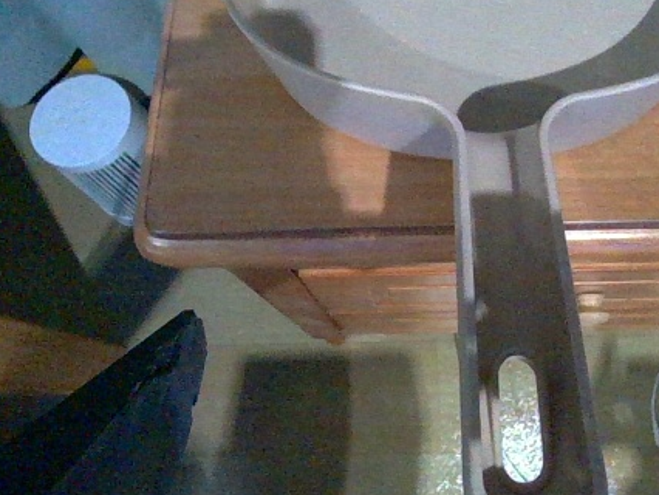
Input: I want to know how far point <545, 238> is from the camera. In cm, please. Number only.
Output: 16.8
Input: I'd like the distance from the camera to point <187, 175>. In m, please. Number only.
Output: 0.275
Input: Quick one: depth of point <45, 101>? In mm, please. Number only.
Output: 679
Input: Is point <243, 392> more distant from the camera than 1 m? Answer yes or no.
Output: no
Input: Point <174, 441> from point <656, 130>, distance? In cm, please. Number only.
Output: 24.3
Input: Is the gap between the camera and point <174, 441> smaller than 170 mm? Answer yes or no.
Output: yes
